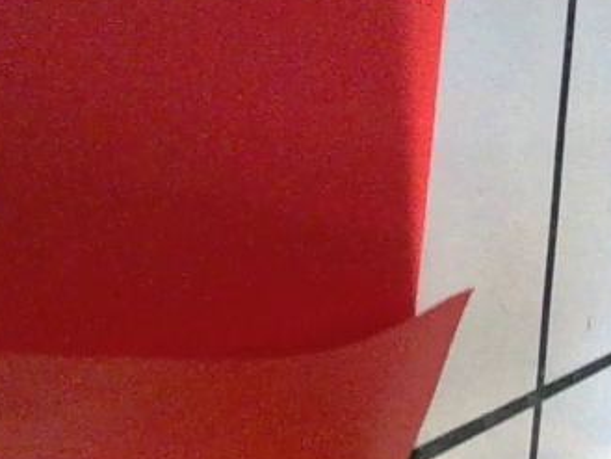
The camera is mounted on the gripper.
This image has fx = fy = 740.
(1) How far does the paper at pixel 110,97 lie from the point of view of this shot?
(A) 3.2 inches
(B) 9.9 inches
(C) 5.7 inches
Solution: (A) 3.2 inches
(2) How far off is the spot at pixel 481,272 from whoever took this picture?
(A) 3.2 inches
(B) 5.5 inches
Solution: (B) 5.5 inches
(3) Compute the norm of the vector from the paper at pixel 110,97 to the spot at pixel 513,162.
(A) 15.0 inches
(B) 7.1 inches
(C) 3.4 inches
(D) 31.5 inches
Solution: (C) 3.4 inches
(4) What's the z-distance of the spot at pixel 552,95 from the camera?
(A) 3.4 inches
(B) 1.9 inches
(C) 6.0 inches
Solution: (C) 6.0 inches
(5) What is the depth value of the spot at pixel 513,162?
(A) 9.8 inches
(B) 5.6 inches
Solution: (B) 5.6 inches
(6) The spot at pixel 58,222 closer than 7 inches to the lens?
(A) Yes
(B) No
Solution: (A) Yes
(7) From the camera's viewpoint, is the spot at pixel 428,426 closer in than the spot at pixel 117,329?
(A) Yes
(B) No
Solution: (B) No
(8) Judging from the image, how far is the spot at pixel 481,272 from the spot at pixel 428,426?
(A) 1.2 inches
(B) 1.9 inches
Solution: (A) 1.2 inches
